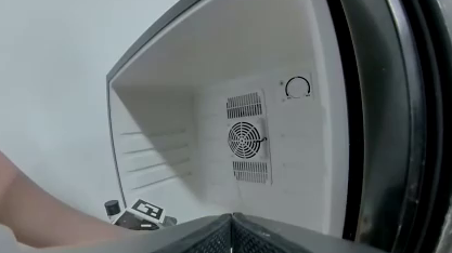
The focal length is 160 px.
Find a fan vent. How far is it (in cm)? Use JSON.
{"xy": [245, 138], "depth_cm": 34.1}
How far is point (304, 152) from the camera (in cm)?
27.6
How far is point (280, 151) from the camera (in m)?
0.301
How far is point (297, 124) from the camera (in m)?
0.276
